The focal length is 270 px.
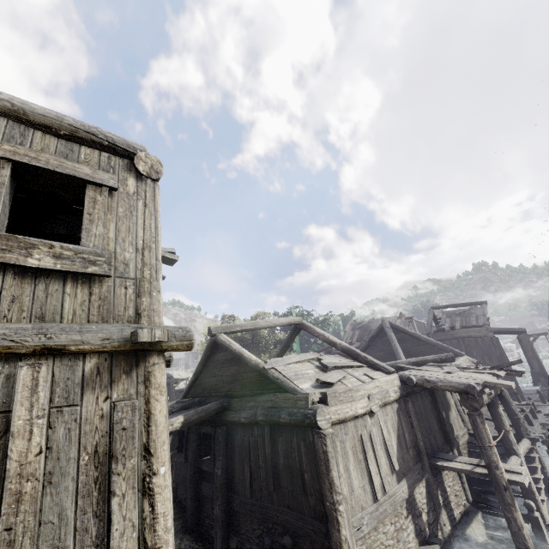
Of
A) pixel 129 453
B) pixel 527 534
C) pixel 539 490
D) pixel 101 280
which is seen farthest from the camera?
pixel 539 490

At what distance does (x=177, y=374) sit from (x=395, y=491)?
5137 cm

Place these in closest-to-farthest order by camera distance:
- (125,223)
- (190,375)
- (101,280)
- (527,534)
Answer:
(101,280) → (125,223) → (527,534) → (190,375)

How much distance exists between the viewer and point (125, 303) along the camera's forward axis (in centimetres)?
323

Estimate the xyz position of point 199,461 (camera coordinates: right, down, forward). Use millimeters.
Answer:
(-2967, 7376, 10852)

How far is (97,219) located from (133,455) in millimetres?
2642

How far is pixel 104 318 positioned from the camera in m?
3.05

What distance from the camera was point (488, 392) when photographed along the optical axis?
9.83 m

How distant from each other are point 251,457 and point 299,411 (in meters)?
2.78

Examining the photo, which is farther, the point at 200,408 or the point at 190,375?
the point at 190,375

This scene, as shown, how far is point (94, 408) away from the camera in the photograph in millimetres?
2670

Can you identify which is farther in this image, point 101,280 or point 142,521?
point 101,280

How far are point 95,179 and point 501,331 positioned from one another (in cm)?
2917

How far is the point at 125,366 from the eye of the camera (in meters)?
2.95

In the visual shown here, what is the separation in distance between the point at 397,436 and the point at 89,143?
1125cm

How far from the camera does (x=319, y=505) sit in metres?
6.72

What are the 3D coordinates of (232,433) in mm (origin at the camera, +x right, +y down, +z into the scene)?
(-1534, 5747, 9914)

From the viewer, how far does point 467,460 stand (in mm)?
9406

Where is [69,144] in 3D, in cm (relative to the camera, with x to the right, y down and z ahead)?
(-267, -170, 359)

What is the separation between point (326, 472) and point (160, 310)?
6.02 meters

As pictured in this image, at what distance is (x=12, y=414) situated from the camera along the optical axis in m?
2.30

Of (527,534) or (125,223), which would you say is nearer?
(125,223)

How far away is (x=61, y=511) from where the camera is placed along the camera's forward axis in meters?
2.31
